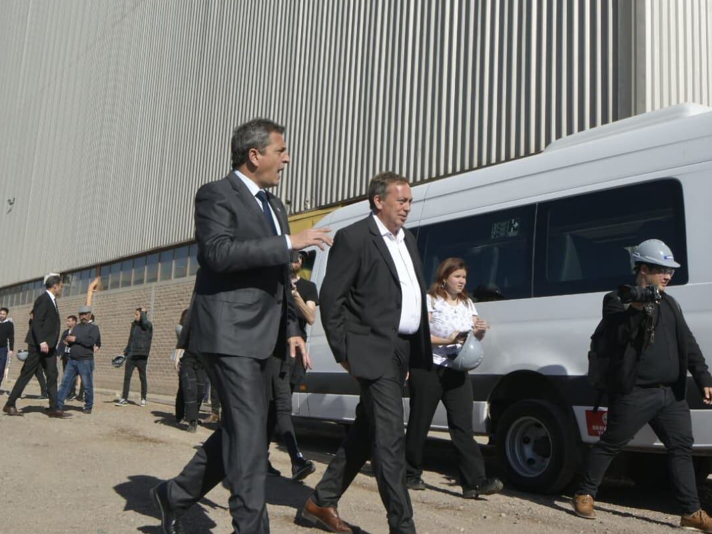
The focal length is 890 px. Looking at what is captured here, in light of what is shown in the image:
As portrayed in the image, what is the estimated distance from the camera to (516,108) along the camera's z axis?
12.4 metres

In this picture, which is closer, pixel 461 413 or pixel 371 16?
pixel 461 413

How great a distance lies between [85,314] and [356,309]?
8915 mm

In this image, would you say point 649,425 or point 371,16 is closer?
point 649,425

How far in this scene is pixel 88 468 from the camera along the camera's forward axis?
6.47m

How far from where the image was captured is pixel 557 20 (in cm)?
1192

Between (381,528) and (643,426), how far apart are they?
1.86m

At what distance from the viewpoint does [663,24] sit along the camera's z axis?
11159mm

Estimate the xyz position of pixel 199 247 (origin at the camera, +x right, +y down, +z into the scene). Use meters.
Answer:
(-0.69, -0.09, 3.91)

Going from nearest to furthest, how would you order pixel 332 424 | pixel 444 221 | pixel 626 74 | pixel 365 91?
pixel 444 221 < pixel 626 74 < pixel 332 424 < pixel 365 91

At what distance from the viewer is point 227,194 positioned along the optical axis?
3878 millimetres

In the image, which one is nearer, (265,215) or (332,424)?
(265,215)

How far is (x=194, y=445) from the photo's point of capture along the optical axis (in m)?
8.51

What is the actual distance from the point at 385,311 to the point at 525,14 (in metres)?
9.10

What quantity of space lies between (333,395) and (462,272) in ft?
8.98

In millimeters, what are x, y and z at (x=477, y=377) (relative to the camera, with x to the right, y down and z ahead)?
(981, 888, 7203)

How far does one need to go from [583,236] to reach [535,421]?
1450mm

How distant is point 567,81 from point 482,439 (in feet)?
15.7

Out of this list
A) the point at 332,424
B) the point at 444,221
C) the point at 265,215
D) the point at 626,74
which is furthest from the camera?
the point at 332,424

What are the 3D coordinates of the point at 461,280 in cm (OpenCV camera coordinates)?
(77, 10, 653)

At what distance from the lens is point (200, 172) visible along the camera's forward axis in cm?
2091

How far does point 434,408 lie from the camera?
18.8ft

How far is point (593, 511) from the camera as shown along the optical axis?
19.1 feet
